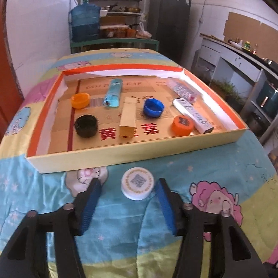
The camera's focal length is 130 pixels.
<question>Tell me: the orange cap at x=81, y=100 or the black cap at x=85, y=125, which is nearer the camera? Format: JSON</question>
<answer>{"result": "black cap"}</answer>
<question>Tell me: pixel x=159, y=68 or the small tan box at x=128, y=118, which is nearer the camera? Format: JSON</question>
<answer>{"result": "small tan box at x=128, y=118"}</answer>
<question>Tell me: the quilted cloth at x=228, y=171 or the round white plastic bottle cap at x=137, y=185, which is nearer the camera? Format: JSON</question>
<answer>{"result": "round white plastic bottle cap"}</answer>
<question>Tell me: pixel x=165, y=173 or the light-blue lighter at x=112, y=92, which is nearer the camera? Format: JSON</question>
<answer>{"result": "pixel x=165, y=173"}</answer>
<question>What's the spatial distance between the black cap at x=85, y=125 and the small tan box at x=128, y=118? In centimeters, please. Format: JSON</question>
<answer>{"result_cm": 5.3}</answer>
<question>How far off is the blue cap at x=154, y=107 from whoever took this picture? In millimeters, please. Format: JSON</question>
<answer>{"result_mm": 197}</answer>
